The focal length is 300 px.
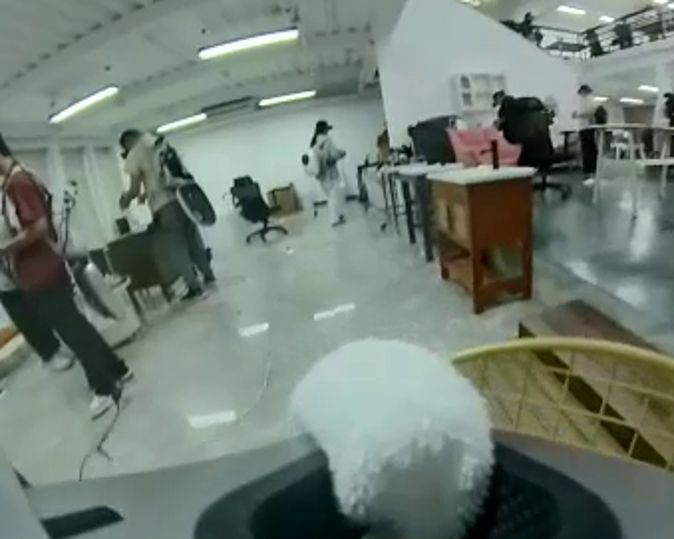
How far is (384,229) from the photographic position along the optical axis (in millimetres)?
3844

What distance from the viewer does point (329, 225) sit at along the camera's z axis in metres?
4.803

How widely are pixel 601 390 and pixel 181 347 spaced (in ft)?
7.831

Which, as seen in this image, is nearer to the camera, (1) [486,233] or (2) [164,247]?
(1) [486,233]

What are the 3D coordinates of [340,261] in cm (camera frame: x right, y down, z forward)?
(3.6, -7.9, 299.4)

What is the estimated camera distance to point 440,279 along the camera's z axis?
207.1 cm

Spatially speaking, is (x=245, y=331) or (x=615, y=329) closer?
(x=615, y=329)

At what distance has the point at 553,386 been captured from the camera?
0.810 meters

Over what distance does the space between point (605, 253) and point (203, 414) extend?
7.660 ft

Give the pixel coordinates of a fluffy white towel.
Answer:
[394, 440]

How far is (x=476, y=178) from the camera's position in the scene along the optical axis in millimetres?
1317

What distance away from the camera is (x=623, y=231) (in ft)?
4.907

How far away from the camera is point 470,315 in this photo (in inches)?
61.07

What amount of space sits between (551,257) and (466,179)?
727mm

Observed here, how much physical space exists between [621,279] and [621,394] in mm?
747

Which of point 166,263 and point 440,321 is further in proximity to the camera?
point 166,263

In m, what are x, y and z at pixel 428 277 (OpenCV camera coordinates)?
(0.676, 0.058, 2.163)

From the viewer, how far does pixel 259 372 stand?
1.574 metres
